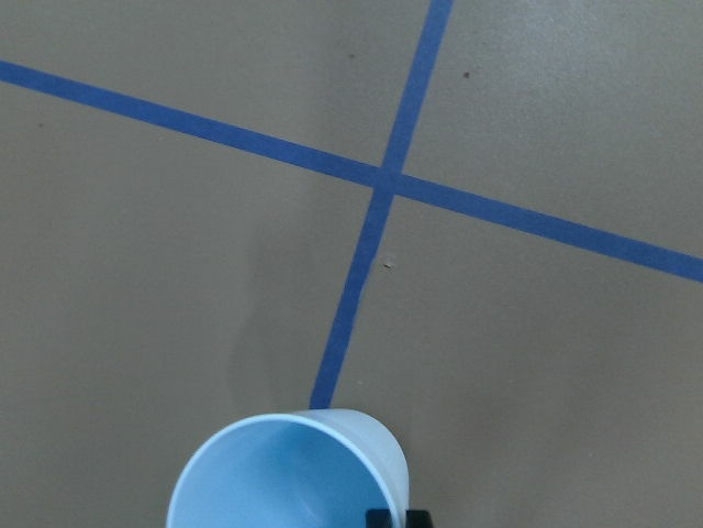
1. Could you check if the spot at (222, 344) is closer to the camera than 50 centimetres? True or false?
true
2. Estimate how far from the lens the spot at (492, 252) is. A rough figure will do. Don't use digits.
twenty-four centimetres
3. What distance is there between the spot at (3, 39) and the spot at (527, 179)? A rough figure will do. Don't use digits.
twenty-nine centimetres
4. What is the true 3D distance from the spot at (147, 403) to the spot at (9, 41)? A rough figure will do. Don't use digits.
twenty-one centimetres
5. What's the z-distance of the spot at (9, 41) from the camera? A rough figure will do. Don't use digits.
twenty-eight centimetres
